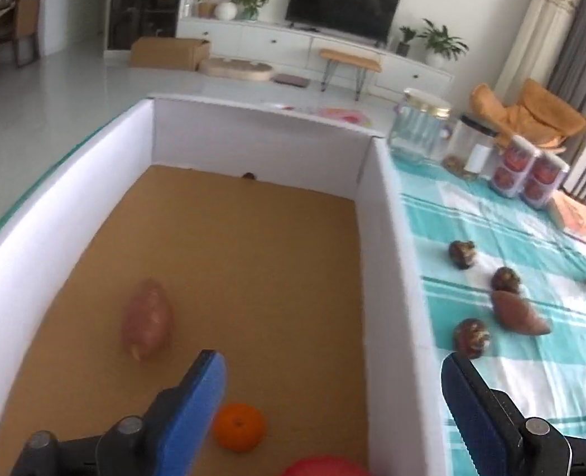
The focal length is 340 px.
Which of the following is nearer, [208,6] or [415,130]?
[415,130]

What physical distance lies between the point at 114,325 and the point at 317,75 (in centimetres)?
274.5

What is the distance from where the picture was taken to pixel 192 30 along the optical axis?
8.128ft

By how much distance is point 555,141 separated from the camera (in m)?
1.509

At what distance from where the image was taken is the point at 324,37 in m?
2.407

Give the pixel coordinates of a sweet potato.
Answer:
(147, 319)

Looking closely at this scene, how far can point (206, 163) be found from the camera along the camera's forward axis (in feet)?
1.435

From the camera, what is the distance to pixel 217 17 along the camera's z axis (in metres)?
2.441

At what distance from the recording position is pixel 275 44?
249.3 cm

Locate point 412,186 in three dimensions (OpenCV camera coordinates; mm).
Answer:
(192, -87, 533)

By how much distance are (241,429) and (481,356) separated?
0.248 metres

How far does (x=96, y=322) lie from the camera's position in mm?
255

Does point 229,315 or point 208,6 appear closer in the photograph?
point 229,315

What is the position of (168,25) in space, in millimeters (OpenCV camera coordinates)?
(-1148, -1881, 2502)

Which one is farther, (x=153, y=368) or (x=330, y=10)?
(x=330, y=10)

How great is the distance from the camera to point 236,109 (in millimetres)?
395

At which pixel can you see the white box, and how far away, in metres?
[394,241], 0.253 metres

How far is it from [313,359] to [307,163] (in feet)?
0.819

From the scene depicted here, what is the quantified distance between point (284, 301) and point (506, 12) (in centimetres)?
316.3
